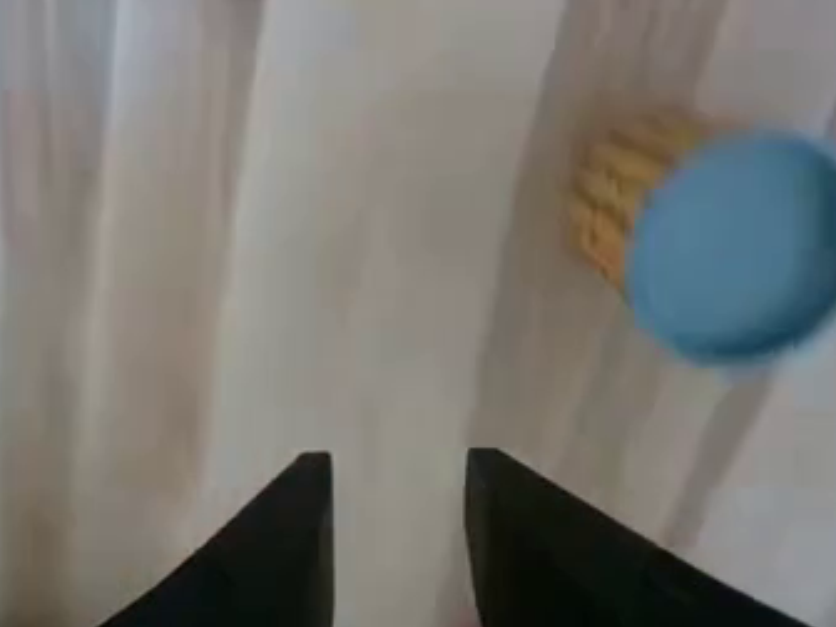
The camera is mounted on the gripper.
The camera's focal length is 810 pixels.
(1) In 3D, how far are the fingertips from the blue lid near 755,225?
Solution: About 15.7 centimetres from the blue lid near 755,225.
